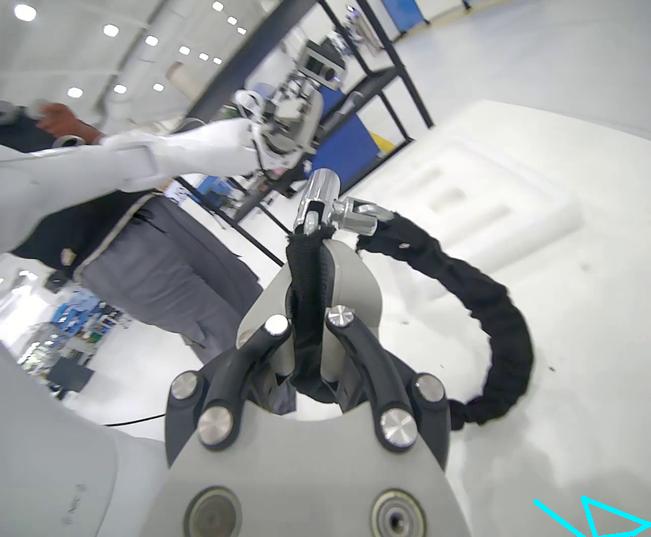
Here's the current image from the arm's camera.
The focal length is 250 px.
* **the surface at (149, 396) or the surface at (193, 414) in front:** surface at (193, 414)
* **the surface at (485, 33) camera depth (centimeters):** 230.7
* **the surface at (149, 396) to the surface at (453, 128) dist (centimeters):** 270.7
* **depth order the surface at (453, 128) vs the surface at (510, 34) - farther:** surface at (510, 34)
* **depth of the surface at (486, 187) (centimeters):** 35.1
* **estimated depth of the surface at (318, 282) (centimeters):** 10.3
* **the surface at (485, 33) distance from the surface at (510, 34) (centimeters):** 51.9
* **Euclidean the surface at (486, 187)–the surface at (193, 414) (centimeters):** 42.8
